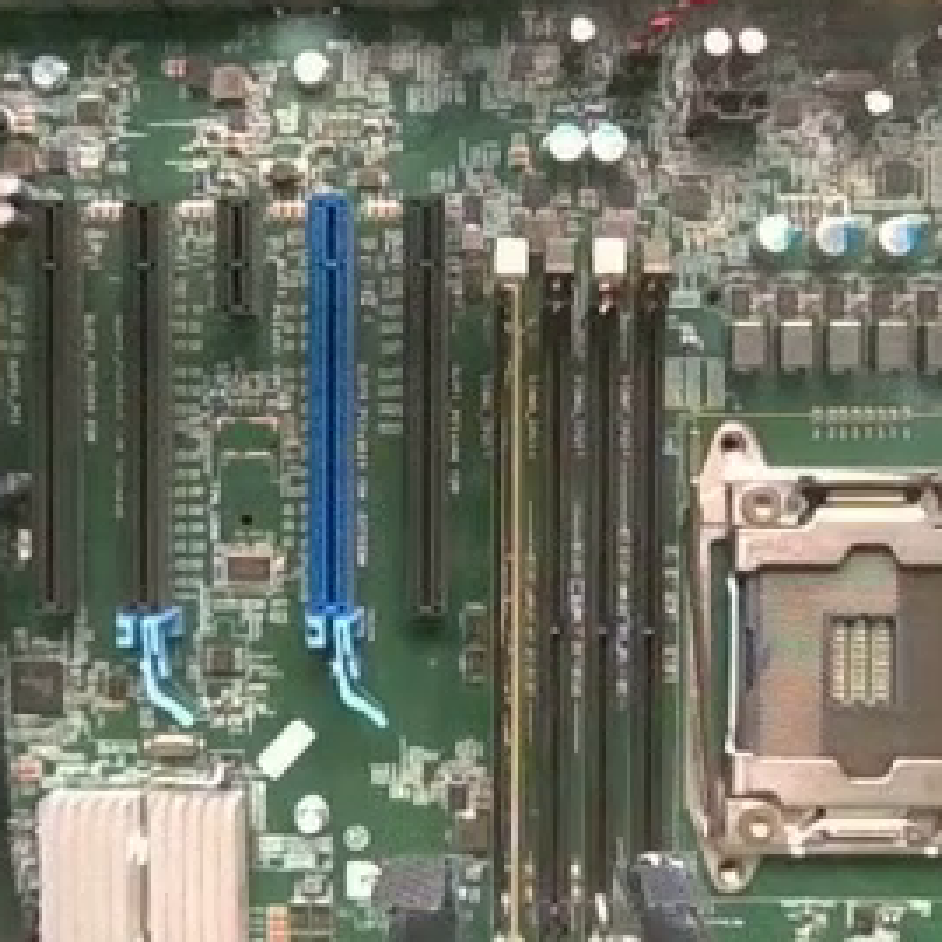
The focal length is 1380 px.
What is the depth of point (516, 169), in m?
0.306
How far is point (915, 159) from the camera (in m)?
0.304
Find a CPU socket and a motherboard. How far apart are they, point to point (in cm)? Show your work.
CPU socket: at (859, 716), depth ≈ 30.3 cm
Motherboard: at (541, 400), depth ≈ 30.5 cm
Gap across the image ≈ 9.9 cm
Depth gap = 30.5 - 30.3 = 0.2 cm
Distance = √(gap across the image² + depth gap²) = √(9.9² + 0.2²) = 9.9 cm
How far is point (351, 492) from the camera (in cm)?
30.6
